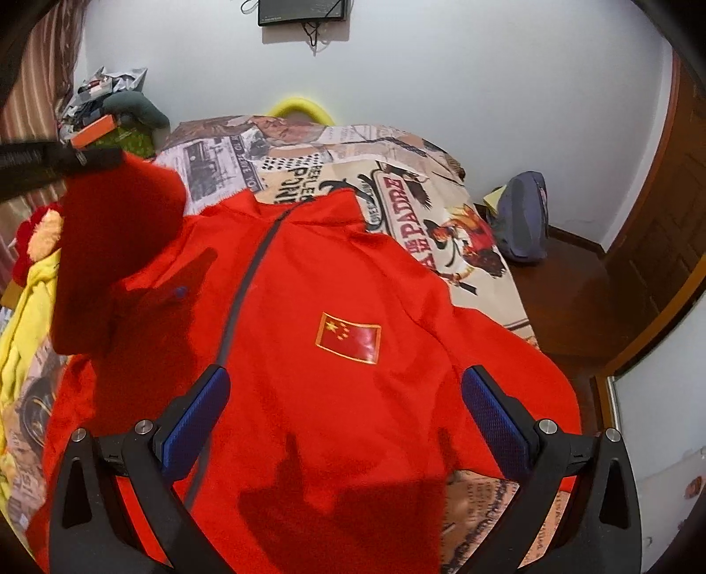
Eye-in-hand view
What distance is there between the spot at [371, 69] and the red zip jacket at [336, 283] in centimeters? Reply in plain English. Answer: Estimated: 116.3 centimetres.
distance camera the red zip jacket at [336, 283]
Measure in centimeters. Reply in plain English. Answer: Its depth is about 27.1 centimetres.
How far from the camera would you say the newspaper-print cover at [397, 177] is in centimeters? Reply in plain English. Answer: Maybe 43.0 centimetres.
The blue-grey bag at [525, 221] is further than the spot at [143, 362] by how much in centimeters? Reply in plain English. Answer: Something like 82.1 centimetres.
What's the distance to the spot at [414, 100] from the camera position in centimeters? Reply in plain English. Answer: Roughly 97.4 centimetres.
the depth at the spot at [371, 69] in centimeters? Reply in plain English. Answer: 89.7 centimetres from the camera.
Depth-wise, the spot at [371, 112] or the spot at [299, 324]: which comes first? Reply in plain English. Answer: Looks like the spot at [299, 324].
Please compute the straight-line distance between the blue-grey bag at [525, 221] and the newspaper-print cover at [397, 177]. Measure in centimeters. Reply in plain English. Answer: The distance is about 96.2 centimetres.
